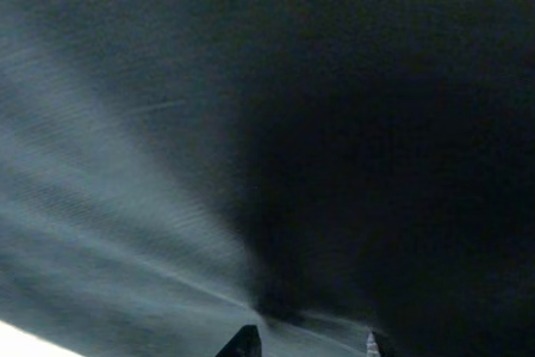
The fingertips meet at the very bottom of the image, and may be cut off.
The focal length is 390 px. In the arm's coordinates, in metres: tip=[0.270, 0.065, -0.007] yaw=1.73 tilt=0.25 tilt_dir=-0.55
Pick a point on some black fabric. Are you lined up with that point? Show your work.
Black fabric: pixel (399, 167)
Going straight down, the gripper lands at: (321, 323)
Error right in the image ≈ 0.015 m
Error up in the image ≈ 0.048 m
Image right, in the arm's axes = (cos(yaw), sin(yaw)) = (cos(1.73), sin(1.73)) = (-0.159, 0.987)
Image up, in the arm's axes = (-sin(yaw), cos(yaw)) = (-0.987, -0.159)
Move = error right * image right + error up * image up = 0.015 * (-0.159, 0.987) + 0.048 * (-0.987, -0.159) = (-0.050, 0.007) m
Goal = tip + move = (0.270, 0.065) + (-0.050, 0.007) = (0.220, 0.072) m
Distance to move = sqrt((-0.050)^2 + 0.007^2) = 0.050 m
Lined up (within 0.02 m)? 0.050 >= 0.02, so no
